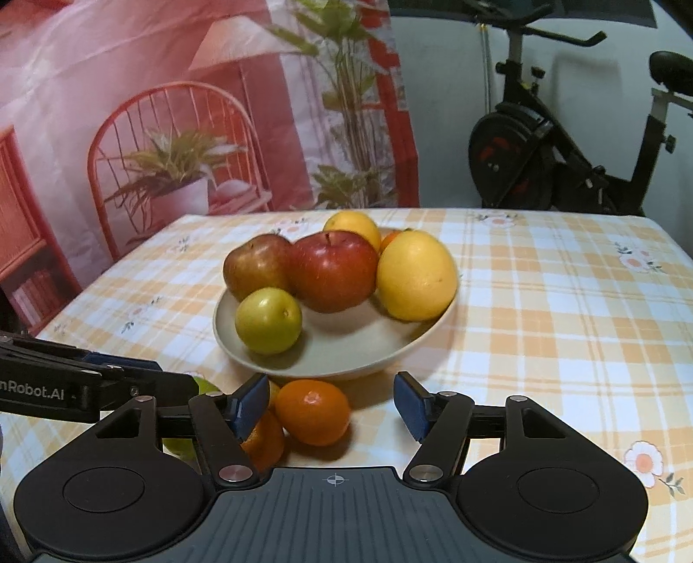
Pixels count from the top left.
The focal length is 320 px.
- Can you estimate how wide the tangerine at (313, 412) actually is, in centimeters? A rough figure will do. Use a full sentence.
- For the tangerine at (313, 412), the width is 4 centimeters.
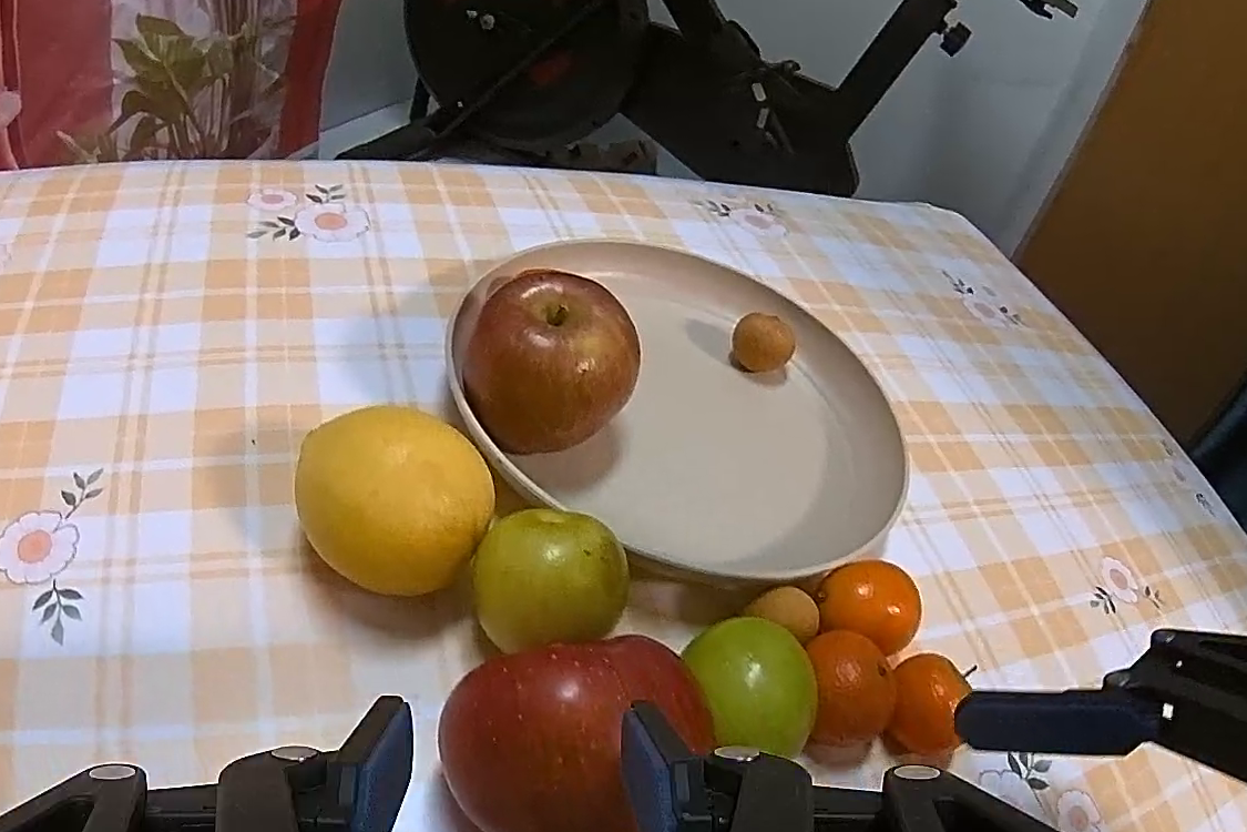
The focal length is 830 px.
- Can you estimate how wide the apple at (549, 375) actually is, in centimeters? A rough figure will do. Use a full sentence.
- For the apple at (549, 375), the width is 6 centimeters.
